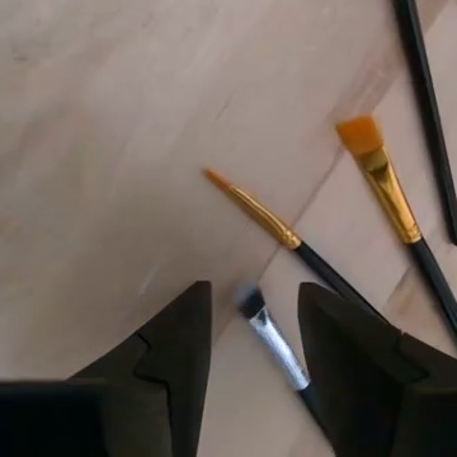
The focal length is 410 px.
- Which half of the photo would a careless crop have to discard to lose the gold ferrule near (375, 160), left or right?
= right
- If only the right half of the picture were kept, would the thin gold-ferruled paintbrush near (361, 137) be cropped out?
= no
- Which way should the gold ferrule slide to reach the farther side edge of the photo, left or right?
= left
